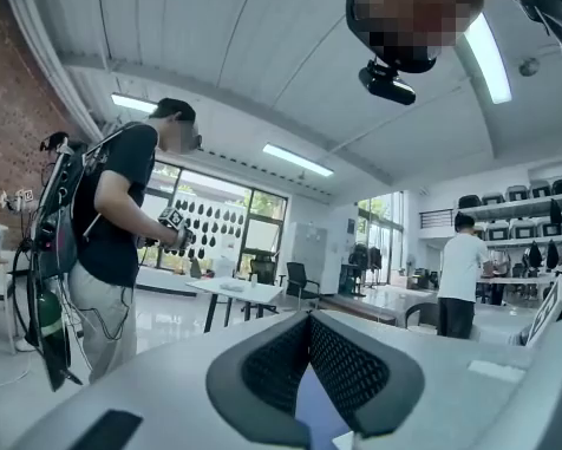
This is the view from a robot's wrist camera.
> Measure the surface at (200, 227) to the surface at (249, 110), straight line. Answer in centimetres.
274.9
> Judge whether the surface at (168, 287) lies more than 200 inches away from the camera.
No
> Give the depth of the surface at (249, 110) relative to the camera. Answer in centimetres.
204.8
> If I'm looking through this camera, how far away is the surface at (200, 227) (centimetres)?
389.5
